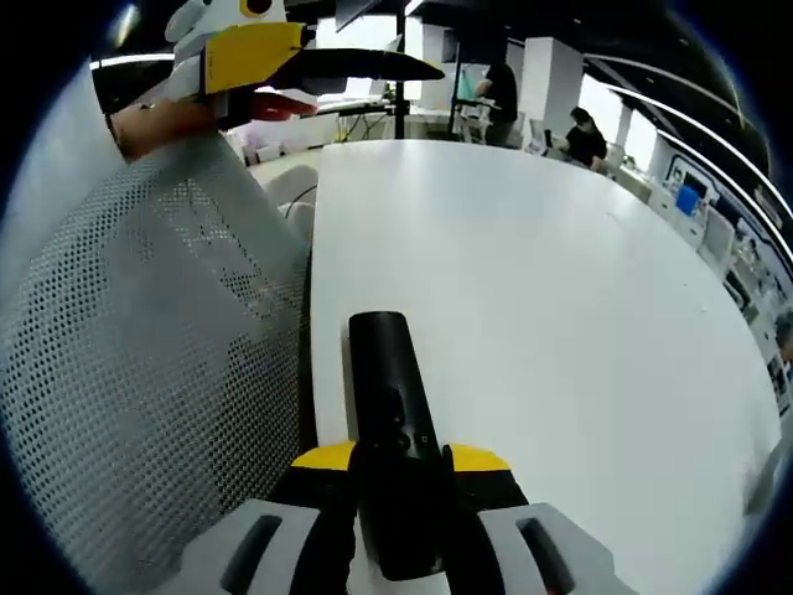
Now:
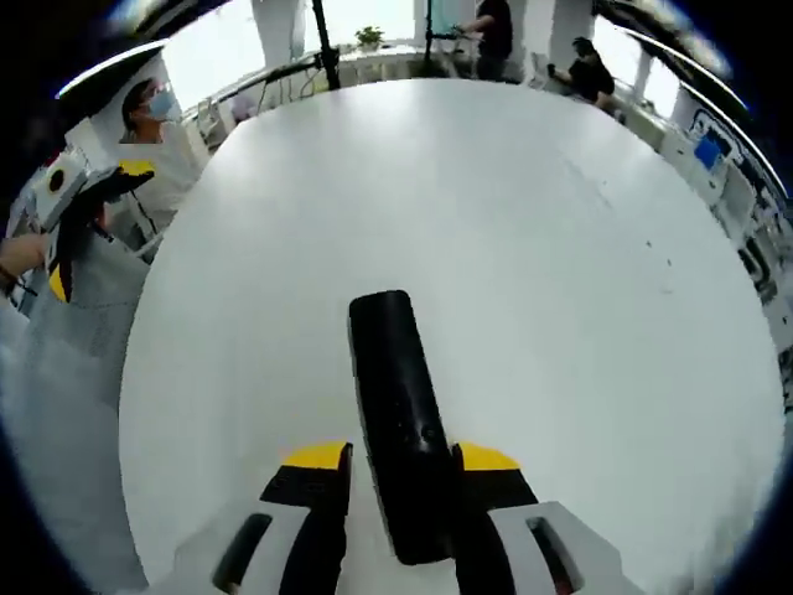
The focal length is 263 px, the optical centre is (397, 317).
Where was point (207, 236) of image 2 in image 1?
[430, 232]
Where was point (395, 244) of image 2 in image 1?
[608, 277]
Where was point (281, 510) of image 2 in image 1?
on the gripper
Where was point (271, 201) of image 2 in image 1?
[494, 223]
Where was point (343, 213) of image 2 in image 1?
[567, 250]
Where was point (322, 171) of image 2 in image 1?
[519, 212]
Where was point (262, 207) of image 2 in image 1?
[488, 225]
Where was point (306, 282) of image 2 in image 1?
[581, 291]
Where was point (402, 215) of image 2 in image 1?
[598, 259]
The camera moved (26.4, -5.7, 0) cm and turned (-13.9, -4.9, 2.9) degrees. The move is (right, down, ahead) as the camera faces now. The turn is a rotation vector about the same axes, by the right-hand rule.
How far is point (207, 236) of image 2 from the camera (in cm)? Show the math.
Match in image 1: (430, 232)
Lens distortion: too large to triangulate
Depth ≈ 22.9 cm
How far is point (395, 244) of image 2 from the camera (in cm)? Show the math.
Match in image 1: (608, 277)
Lens distortion: too large to triangulate
Depth ≈ 19.2 cm
